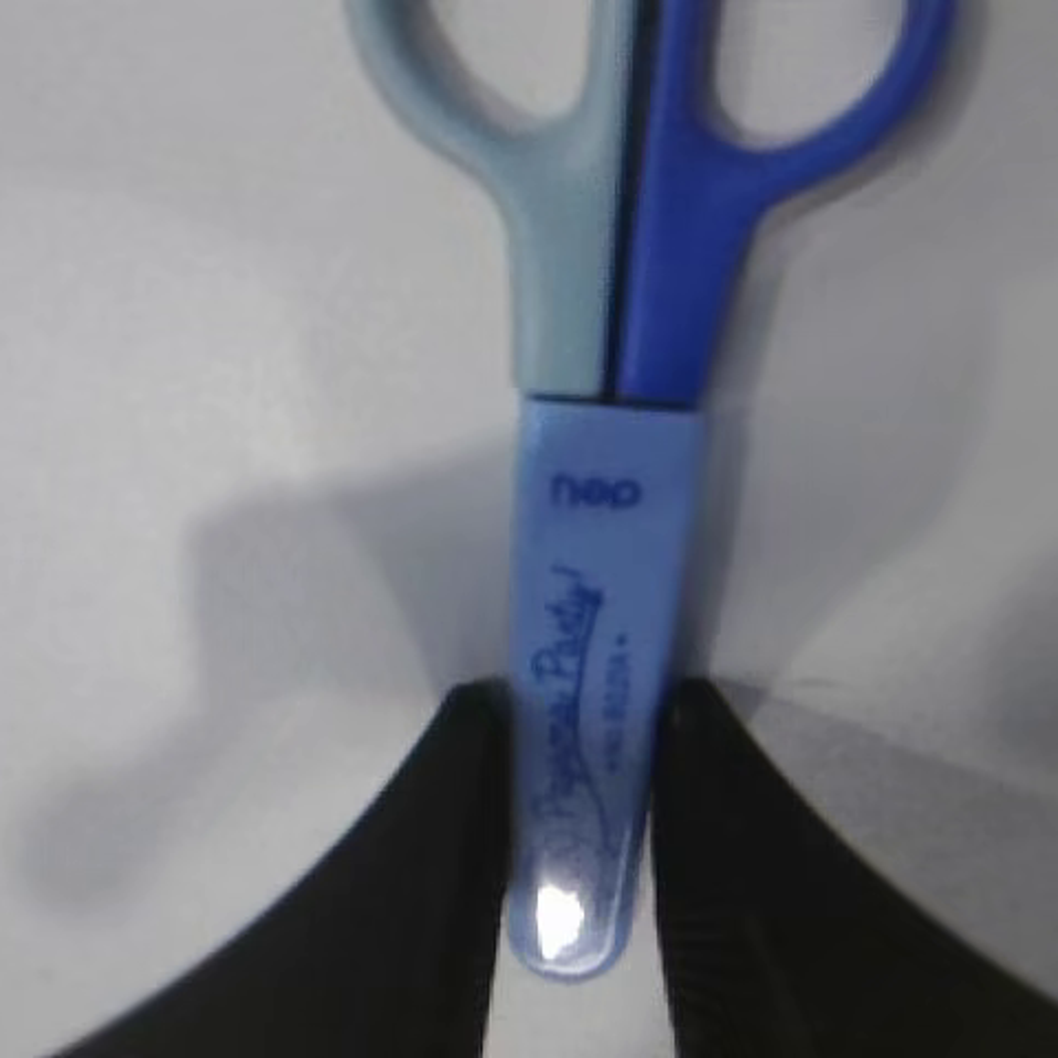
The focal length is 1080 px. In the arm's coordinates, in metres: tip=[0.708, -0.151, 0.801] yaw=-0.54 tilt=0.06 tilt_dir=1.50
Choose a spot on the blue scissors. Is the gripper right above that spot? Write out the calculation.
Blue scissors: at (613, 552)
Where the gripper would land: (574, 715)
Error right in the picture ~ 0.004 m
Error up in the picture ~ 0.025 m
Picture right, in the arm's axes = (cos(yaw), sin(yaw)) = (cos(-0.54), sin(-0.54)) = (0.858, -0.514)
Picture up, in the arm's axes = (-sin(yaw), cos(yaw)) = (0.514, 0.858)
Move = error right * picture right + error up * picture up = 0.004 * (0.858, -0.514) + 0.025 * (0.514, 0.858) = (0.016, 0.019) m
Target = tip + move = (0.708, -0.151) + (0.016, 0.019) = (0.724, -0.132) m
Distance to move = sqrt(0.016**2 + 0.019**2) = 0.025 m
Lined up (within 0.02 m)? 0.025 >= 0.02, so no
